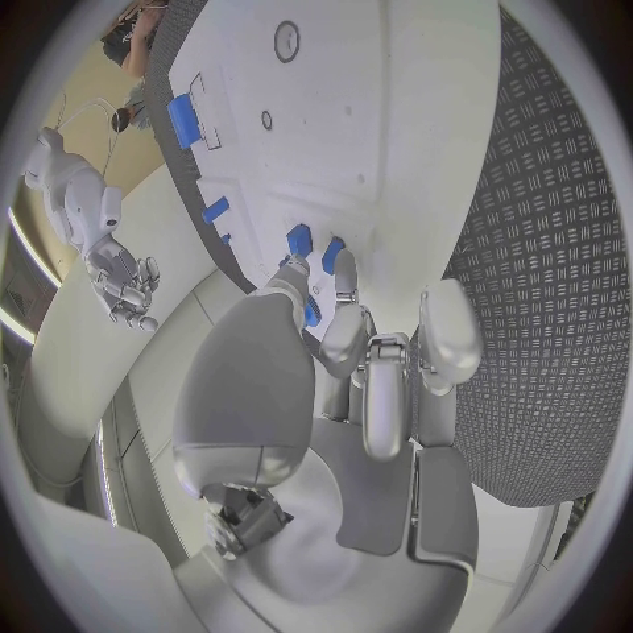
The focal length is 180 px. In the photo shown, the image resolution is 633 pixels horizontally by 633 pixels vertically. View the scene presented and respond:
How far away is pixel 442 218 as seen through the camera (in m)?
0.073

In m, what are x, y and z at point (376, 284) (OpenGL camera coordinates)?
(0.045, 0.021, -0.133)

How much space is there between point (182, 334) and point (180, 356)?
0.561 feet

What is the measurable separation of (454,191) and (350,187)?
5.9 centimetres

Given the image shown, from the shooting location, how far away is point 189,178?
309mm

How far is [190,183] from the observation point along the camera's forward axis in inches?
12.56

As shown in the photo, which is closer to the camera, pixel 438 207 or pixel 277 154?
pixel 438 207

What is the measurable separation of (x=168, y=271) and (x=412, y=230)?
1275 millimetres

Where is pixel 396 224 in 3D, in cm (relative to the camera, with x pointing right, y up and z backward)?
(4.5, 4.4, -9.4)

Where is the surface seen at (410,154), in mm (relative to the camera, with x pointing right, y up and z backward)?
(44, 62, -65)

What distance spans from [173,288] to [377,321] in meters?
1.275

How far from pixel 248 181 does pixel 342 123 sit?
0.137 meters

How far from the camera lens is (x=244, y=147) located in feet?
0.452

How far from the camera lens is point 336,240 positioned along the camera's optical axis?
0.417 ft

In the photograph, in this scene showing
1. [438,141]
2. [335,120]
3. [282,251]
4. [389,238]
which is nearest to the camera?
[438,141]

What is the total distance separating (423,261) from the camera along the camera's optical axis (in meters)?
0.095

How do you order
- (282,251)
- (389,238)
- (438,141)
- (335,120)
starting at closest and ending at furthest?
(438,141) < (335,120) < (389,238) < (282,251)

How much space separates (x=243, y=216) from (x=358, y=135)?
18.6cm

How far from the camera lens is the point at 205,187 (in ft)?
0.779

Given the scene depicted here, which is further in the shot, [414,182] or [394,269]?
[394,269]

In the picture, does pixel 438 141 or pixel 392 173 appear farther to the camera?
pixel 392 173

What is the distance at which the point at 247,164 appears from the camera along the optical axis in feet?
0.498

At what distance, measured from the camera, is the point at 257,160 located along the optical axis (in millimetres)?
136
